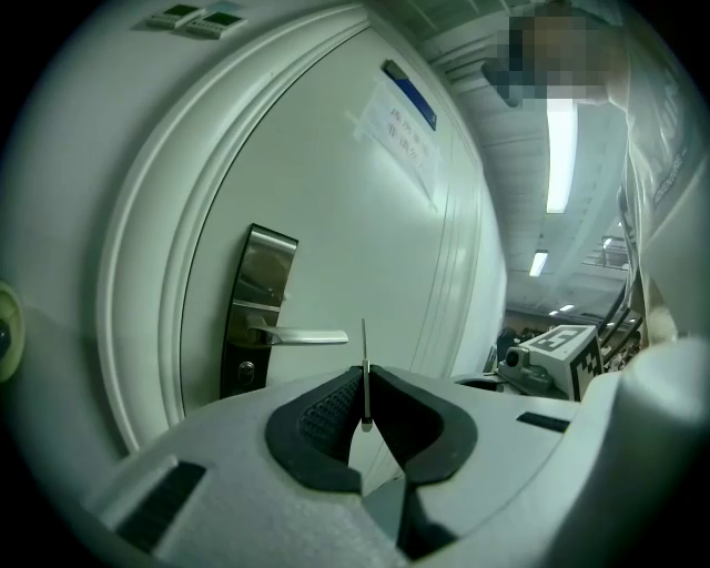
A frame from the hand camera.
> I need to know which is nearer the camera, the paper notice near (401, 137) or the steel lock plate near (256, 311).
the steel lock plate
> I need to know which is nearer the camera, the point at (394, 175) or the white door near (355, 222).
the white door near (355, 222)
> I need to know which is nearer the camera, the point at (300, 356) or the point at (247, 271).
the point at (247, 271)
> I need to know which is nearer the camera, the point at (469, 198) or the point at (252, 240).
the point at (252, 240)
